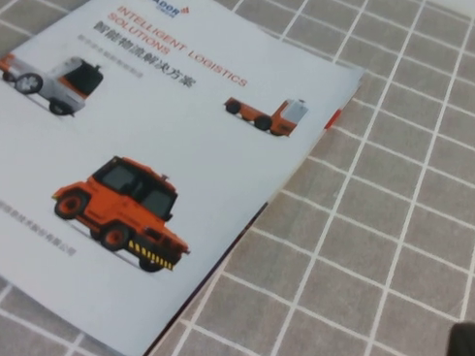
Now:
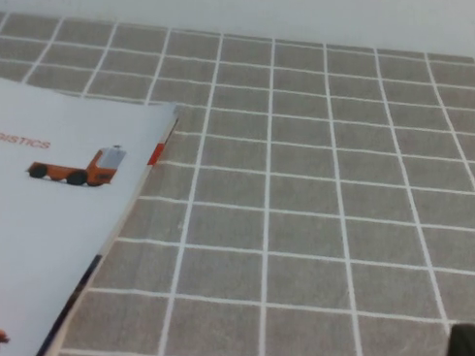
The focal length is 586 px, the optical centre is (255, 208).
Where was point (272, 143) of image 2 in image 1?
[438, 135]
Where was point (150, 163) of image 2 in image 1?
[326, 127]
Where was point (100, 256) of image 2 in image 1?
[267, 203]
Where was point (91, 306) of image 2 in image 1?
[251, 243]
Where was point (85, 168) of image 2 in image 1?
[271, 115]
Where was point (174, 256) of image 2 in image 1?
[324, 221]
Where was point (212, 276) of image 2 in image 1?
[351, 250]
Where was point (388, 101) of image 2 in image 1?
out of view
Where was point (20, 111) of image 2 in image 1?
[229, 41]
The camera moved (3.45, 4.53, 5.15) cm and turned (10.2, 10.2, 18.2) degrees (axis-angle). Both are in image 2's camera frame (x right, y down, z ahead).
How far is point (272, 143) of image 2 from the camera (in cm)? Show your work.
Same point in image 1: (438, 135)
Lens distortion: small
Without the rotation = (438, 135) rotated by (-10.2, -10.2, -18.2) degrees = (314, 204)
Shift in y = 204 - 143 = 61 px
Pixels from centre = 204 - 208 = -4 px
Depth = (focal length * move down - pixels from centre * move ahead) / shift = (586 * 4.53 - (-4) * 5.15) / 61 = (2654.58 - (-20.6)) / 61 = 2675.18 / 61 = 43.9 cm
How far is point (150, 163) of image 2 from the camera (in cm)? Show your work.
Same point in image 1: (326, 127)
Lens distortion: small
Without the rotation = (326, 127) rotated by (-10.2, -10.2, -18.2) degrees = (211, 229)
Shift in y = 229 - 163 = 66 px
Pixels from centre = 229 - 208 = 21 px
Depth = (focal length * move down - pixels from centre * move ahead) / shift = (586 * 4.53 - 21 * 5.15) / 66 = (2654.58 - 108.15) / 66 = 2546.43 / 66 = 38.6 cm
